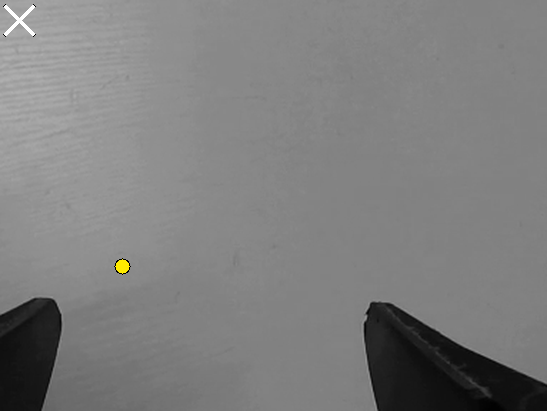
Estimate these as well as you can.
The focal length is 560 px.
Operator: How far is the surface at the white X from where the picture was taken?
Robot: 26.6 cm.
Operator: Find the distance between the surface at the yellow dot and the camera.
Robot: 28.2 cm.
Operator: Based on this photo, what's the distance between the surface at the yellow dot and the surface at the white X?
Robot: 12.9 cm.
